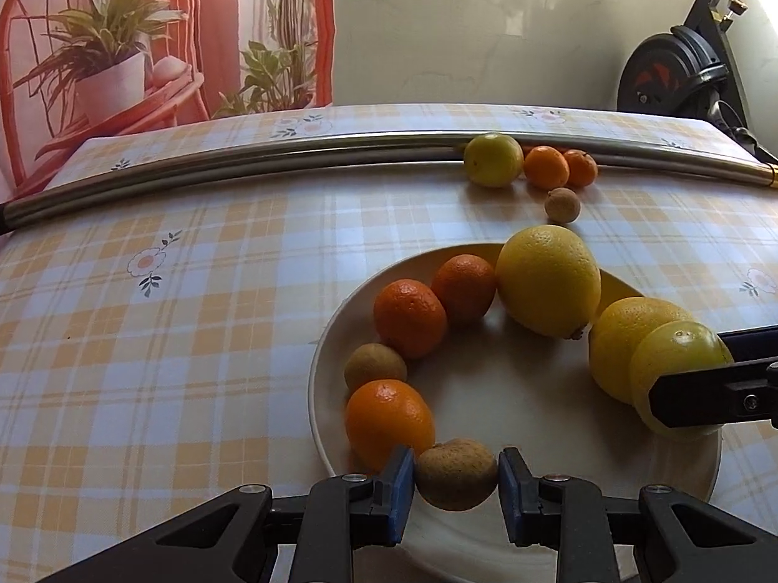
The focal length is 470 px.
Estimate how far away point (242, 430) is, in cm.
20.8
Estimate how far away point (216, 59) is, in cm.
69.8
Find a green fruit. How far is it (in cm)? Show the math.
Location: (491, 159)
Edge pixels: (463, 160), (523, 160)
Span in the image = 523 − 463 = 60 px
Real span ≈ 4.7 cm
Depth = focal length × real span / span in the image = 470 × 4.7 / 60 = 36.8 cm
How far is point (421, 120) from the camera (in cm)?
45.6
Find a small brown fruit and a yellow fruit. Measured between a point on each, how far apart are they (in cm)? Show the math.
Small brown fruit: pixel (457, 472), depth ≈ 14.2 cm
Yellow fruit: pixel (547, 272), depth ≈ 22.9 cm
Offset in the image plane ≈ 8.9 cm
Depth offset = 22.9 − 14.2 = 8.7 cm
Total distance = √(offset in the image plane² + depth offset²) = √(8.9² + 8.7²) = 12.4 cm
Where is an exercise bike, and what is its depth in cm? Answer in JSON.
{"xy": [682, 72], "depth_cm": 103.7}
